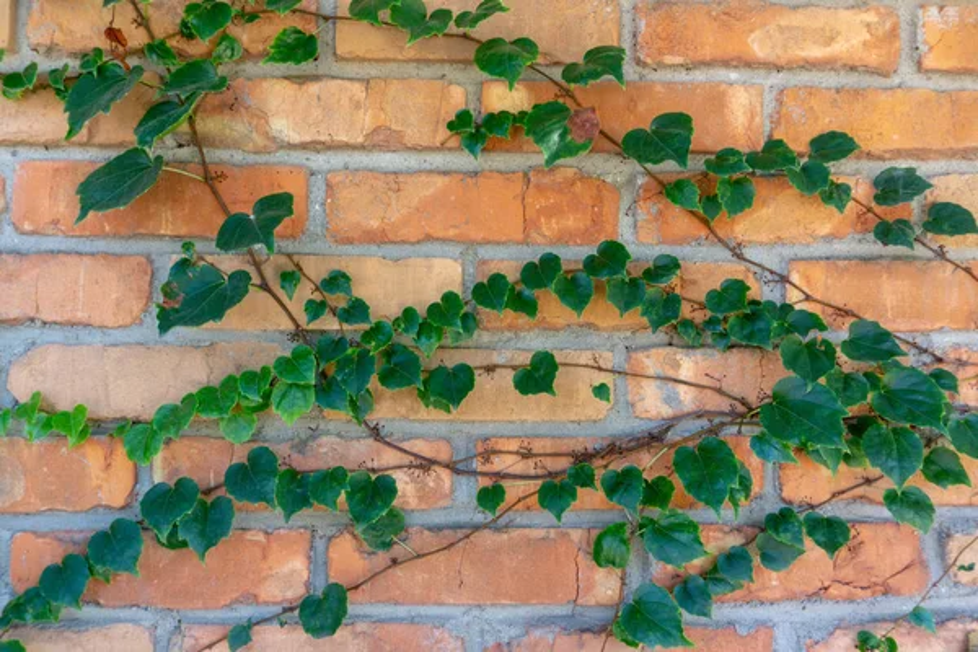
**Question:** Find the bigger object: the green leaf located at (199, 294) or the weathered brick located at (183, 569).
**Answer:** The weathered brick.

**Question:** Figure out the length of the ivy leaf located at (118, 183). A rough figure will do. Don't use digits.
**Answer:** Seven centimetres.

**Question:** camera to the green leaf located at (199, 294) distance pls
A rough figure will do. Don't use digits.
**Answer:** Seventy-three centimetres.

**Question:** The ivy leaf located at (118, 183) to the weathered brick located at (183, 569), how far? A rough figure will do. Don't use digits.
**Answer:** Twenty-eight centimetres.

